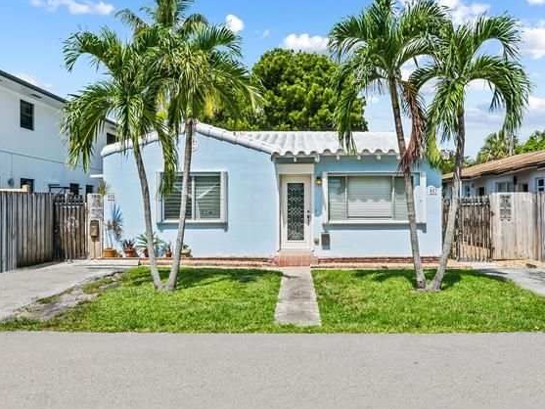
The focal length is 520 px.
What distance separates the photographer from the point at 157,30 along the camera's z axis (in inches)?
377

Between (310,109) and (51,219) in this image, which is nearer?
(51,219)

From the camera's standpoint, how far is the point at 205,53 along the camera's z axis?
31.2 feet

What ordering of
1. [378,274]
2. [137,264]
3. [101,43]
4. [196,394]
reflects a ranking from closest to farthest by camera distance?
[196,394], [101,43], [378,274], [137,264]

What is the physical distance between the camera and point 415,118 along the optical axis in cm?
984

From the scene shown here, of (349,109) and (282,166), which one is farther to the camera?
(282,166)

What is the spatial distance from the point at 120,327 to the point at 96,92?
14.5ft

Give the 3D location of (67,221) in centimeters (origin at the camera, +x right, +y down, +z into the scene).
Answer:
(-588, 49, 1513)

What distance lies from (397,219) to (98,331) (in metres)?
9.69

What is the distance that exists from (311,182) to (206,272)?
4.22 m

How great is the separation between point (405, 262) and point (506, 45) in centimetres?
684

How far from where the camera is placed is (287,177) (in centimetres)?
1492

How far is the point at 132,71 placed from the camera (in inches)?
371

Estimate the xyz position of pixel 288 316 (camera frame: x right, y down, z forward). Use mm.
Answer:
(244, 1714, 7924)

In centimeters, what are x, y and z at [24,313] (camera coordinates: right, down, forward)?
(-382, 169, 819)

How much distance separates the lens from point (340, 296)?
9.40 m

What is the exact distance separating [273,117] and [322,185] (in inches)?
731

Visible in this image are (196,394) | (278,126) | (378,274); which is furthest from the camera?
(278,126)

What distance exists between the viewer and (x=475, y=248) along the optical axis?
14911 millimetres

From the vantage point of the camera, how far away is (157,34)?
31.4 feet

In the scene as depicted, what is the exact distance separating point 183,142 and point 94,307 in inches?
289

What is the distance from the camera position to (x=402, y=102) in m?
10.0

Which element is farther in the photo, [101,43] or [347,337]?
[101,43]
